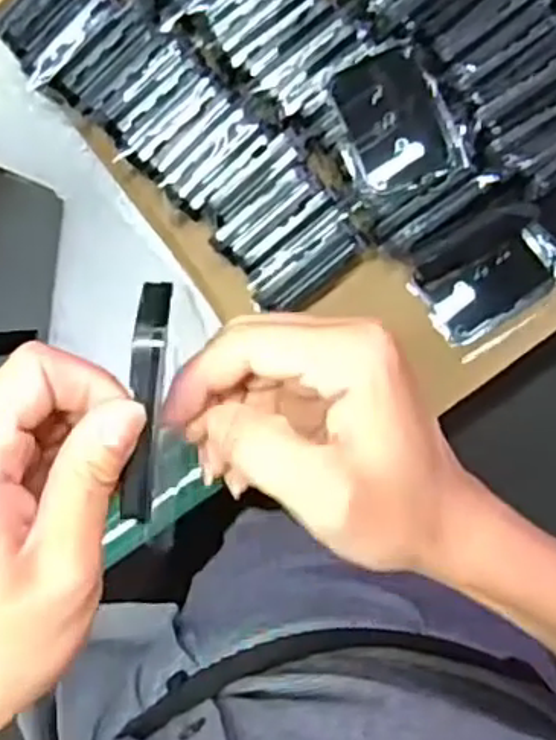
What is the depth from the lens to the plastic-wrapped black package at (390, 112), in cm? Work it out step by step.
Opposite edges: (381, 50), (427, 186)
Physical size across the line of sight ≈ 9.2 cm
Size in the image = sqrt((427 - 381)^2 + (186 - 50)^2) = 144 px
Focal length ≈ 860 px
Depth = focal length * physical size / size in the image = 860 * 9.2 / 144 = 54.9 cm
